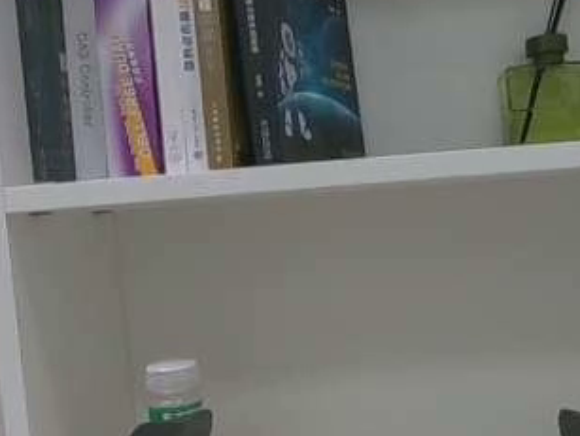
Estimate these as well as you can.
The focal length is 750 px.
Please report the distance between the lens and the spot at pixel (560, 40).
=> 696 millimetres
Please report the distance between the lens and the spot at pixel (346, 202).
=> 636 millimetres
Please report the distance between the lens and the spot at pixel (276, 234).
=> 760 millimetres
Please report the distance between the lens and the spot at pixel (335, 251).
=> 755 millimetres
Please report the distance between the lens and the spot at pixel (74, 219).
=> 665 millimetres
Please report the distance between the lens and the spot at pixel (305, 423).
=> 761 millimetres
